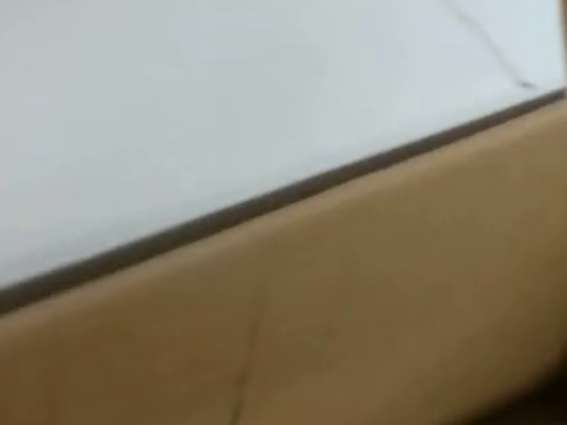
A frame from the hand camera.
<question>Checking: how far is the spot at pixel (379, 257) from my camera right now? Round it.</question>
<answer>33 centimeters</answer>
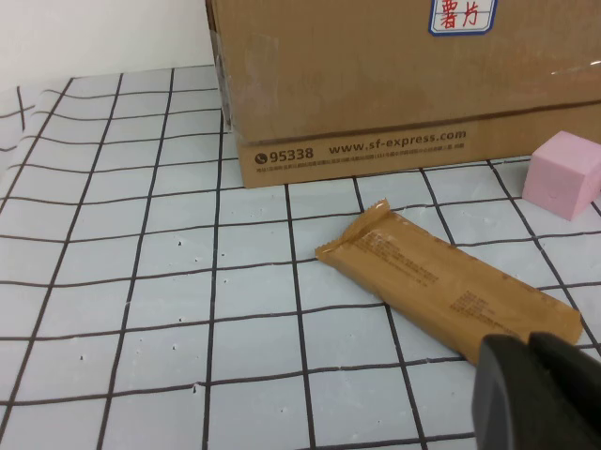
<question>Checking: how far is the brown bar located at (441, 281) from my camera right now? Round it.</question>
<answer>30 centimeters</answer>
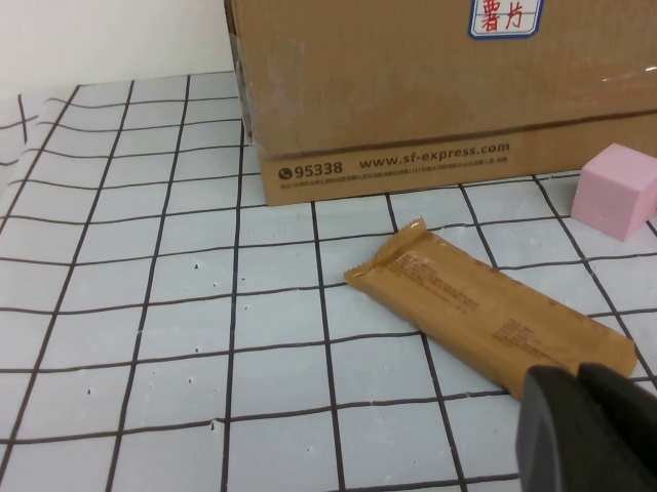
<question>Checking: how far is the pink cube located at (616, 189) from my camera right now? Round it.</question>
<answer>35 centimeters</answer>
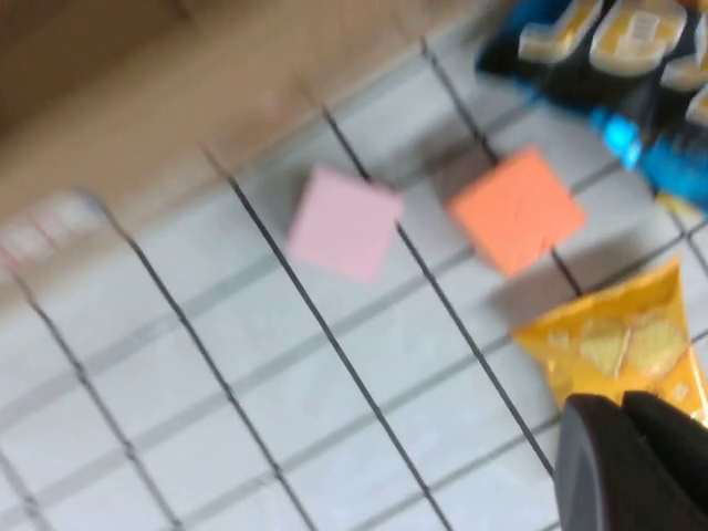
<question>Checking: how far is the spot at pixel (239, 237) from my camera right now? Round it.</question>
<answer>28 centimeters</answer>
